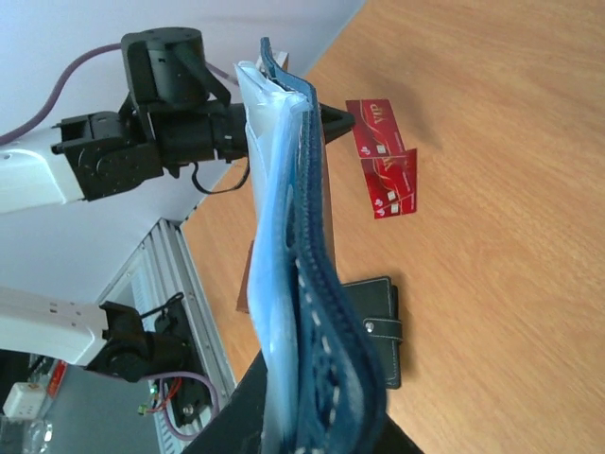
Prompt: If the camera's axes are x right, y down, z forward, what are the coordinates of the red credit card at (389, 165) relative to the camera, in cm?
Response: (11.2, -7.2, 46.0)

